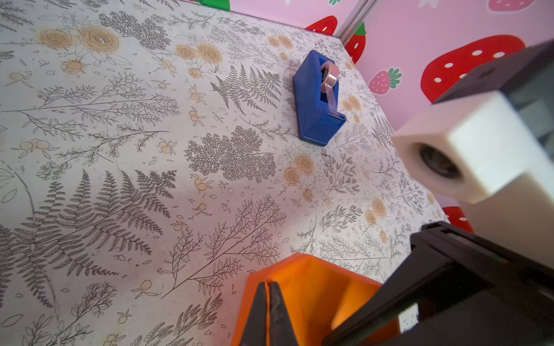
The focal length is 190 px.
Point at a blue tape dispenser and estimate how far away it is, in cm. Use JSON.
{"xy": [316, 77], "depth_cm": 33.3}
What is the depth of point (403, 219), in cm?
39.7
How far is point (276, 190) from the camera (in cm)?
28.2
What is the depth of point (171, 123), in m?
0.25
